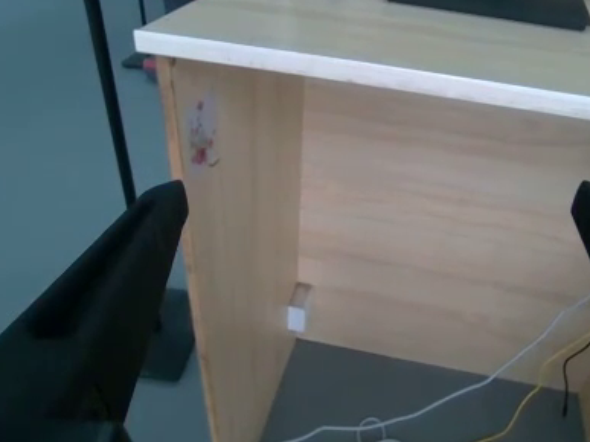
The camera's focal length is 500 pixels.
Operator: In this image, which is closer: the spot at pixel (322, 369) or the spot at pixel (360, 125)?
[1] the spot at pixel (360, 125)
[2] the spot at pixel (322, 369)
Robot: 1
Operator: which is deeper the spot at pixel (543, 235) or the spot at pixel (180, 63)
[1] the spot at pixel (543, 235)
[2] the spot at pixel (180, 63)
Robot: 1
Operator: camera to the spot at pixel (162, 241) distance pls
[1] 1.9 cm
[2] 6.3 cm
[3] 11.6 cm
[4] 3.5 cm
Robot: 3
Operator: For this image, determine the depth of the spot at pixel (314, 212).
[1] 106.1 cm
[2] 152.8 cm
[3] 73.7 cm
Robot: 1
